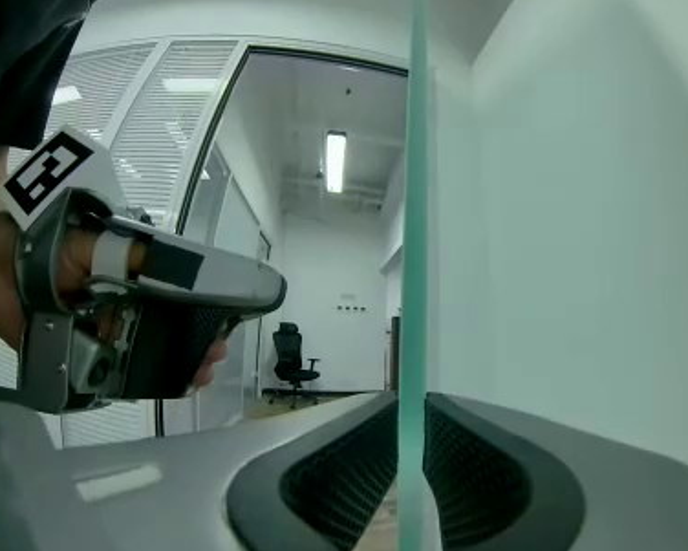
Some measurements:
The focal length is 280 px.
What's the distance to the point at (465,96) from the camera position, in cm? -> 88.8 cm
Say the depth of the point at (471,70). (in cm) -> 91.4 cm
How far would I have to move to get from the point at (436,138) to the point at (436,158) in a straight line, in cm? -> 8.5 cm
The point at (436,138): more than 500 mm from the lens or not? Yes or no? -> yes
